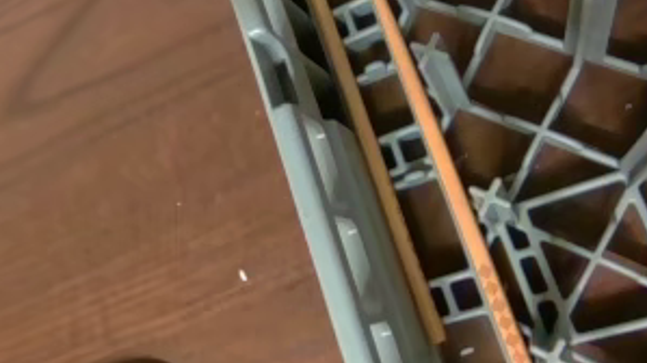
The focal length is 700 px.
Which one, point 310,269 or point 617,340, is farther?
point 310,269

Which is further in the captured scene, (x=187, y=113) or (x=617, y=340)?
(x=187, y=113)

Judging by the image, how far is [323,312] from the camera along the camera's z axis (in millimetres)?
344

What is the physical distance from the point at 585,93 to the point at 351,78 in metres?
0.096

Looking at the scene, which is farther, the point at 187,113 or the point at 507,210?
the point at 187,113

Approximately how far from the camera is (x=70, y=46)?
0.407 m

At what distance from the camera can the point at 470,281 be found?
0.311 metres

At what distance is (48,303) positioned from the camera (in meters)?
0.388

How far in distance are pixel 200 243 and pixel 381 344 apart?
0.148m

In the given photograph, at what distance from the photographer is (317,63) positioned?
332 mm

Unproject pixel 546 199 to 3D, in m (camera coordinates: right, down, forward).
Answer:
(0.087, 0.007, 0.306)

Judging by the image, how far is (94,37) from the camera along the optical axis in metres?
0.402

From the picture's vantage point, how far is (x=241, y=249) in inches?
14.16

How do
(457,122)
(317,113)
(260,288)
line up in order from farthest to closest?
1. (260,288)
2. (457,122)
3. (317,113)

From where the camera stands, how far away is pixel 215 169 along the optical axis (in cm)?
36.9

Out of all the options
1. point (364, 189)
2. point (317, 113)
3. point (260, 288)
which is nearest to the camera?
point (317, 113)

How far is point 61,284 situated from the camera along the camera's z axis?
38.6 cm

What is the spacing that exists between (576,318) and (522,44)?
0.385 feet

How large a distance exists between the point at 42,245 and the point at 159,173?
0.288ft

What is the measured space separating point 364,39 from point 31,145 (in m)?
0.212

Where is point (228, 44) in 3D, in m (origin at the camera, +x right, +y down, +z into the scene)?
(-0.052, -0.074, 0.377)

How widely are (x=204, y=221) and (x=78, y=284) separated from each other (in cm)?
8.6

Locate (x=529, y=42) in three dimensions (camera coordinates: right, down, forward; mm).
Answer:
(86, -60, 327)
